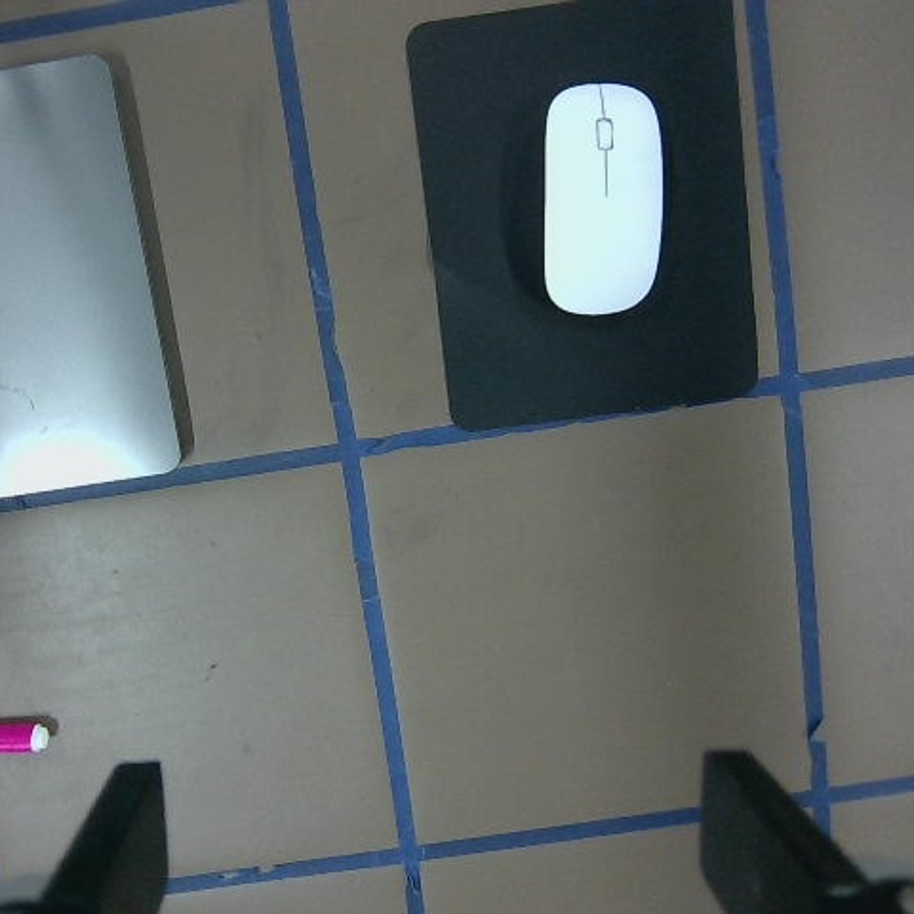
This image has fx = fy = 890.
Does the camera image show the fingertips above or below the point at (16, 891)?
above

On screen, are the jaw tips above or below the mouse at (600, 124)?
below

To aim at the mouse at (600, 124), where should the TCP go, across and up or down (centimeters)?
10.4 right, 18.9 up

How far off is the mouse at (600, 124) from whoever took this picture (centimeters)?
43.3

